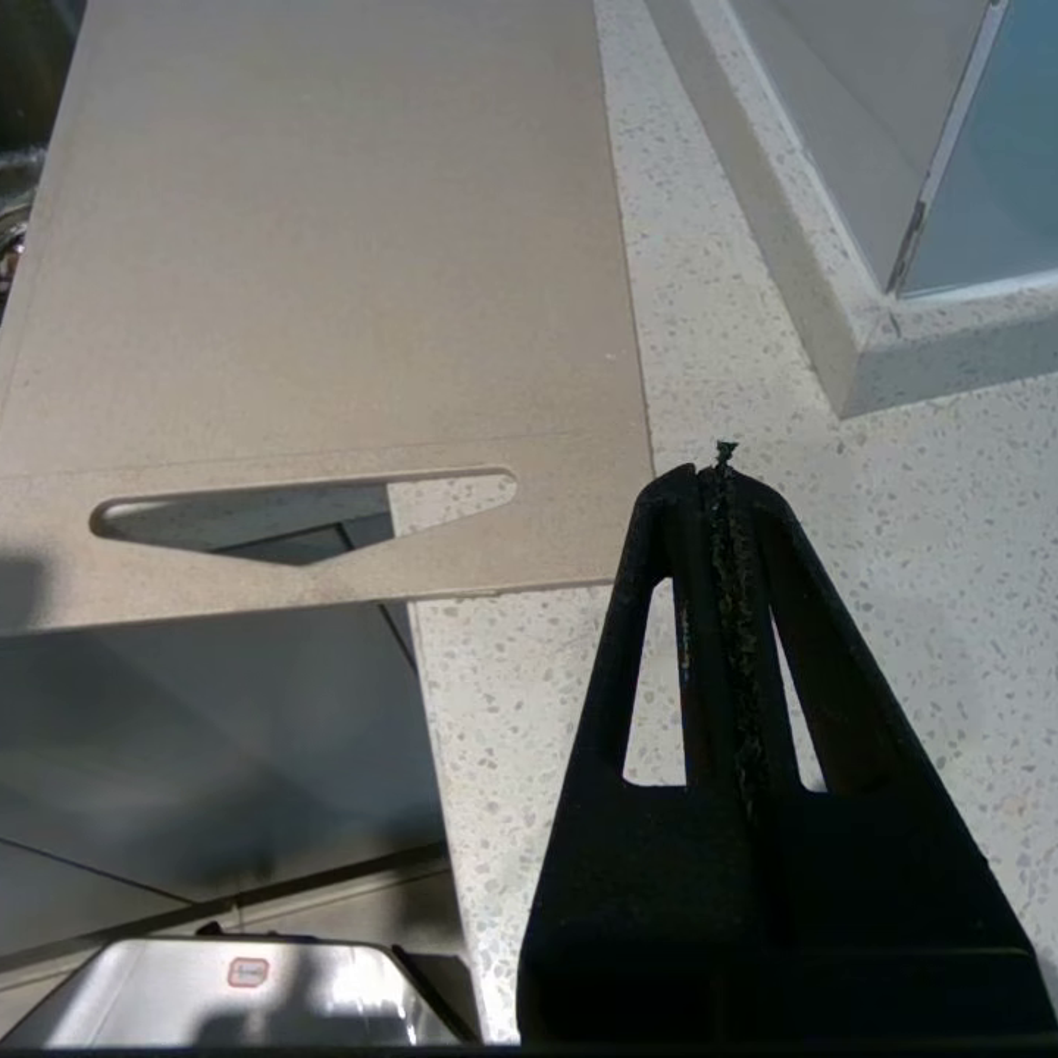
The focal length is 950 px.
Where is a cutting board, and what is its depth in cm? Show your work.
Position in the image: (318, 306)
Edges: (5, 321), (624, 268)
Apparent size = sqrt((624 - 5)^2 + (321 - 268)^2) = 621 px
Actual size: about 24.8 cm
Depth = focal length * actual size / apparent size = 950 * 24.8 / 621 = 37.9 cm
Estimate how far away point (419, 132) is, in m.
0.420
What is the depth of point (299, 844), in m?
0.873
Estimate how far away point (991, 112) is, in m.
0.259
